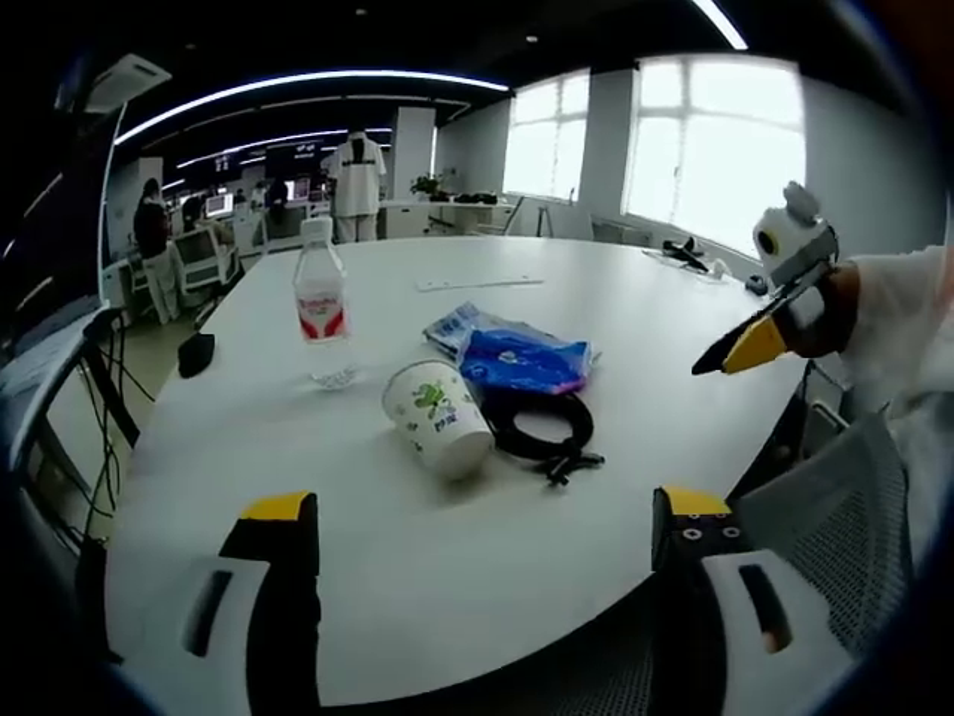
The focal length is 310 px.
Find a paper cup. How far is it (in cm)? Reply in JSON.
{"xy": [436, 419], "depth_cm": 21.3}
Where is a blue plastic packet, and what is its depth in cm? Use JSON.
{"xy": [515, 358], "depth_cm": 33.7}
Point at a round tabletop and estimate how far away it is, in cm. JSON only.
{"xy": [491, 597], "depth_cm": 15.1}
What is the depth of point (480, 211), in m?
3.503
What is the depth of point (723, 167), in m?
1.607
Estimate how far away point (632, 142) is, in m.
2.276
